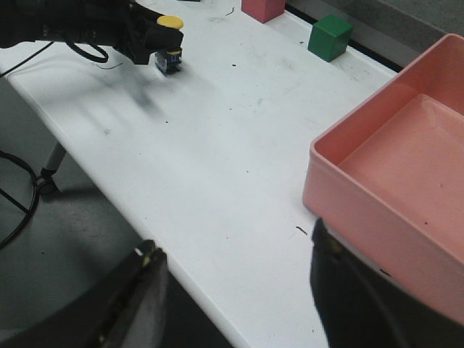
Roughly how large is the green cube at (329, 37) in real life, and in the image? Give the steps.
Actual size ≈ 6.1 cm
Edge pixels: (311, 31), (346, 44)
Size in the image = √((346 − 311)² + (44 − 31)²) = 37 px
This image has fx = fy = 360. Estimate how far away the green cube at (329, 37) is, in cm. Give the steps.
Distance from the camera = focal length × actual size / size in the image = 360 × 6.1 / 37 = 59.4 cm
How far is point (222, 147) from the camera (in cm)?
48.4
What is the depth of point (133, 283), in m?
0.086
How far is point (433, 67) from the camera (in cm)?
51.0
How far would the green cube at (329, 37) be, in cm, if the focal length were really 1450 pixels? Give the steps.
Distance from the camera = focal length × actual size / size in the image = 1450 × 6.1 / 37 = 239.1 cm
